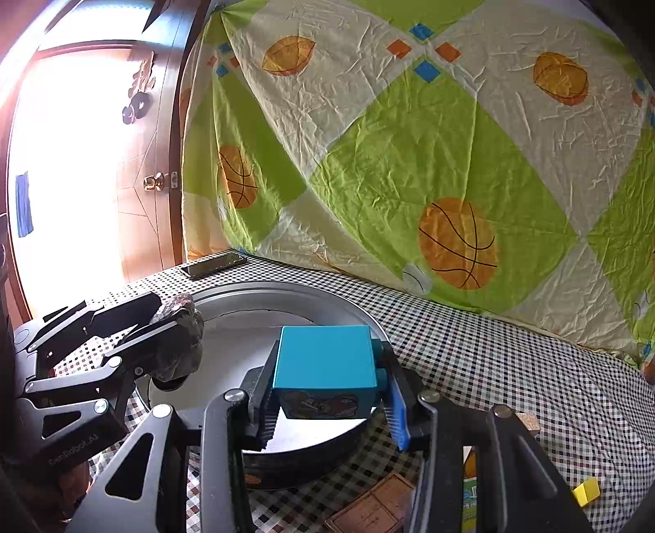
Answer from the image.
Pixel (x=503, y=108) is at a depth of 10.4 inches.
For pixel (x=353, y=198) versus pixel (x=283, y=317), the deeper object is pixel (x=353, y=198).
Seen from the camera, pixel (x=319, y=165) lies at a depth of 18.0 inches.
The camera depth at pixel (x=367, y=226) is 18.3 inches.
Pixel (x=262, y=465) has a depth from the camera of 5.0 inches.
Pixel (x=421, y=321) is at a depth of 16.0 inches.
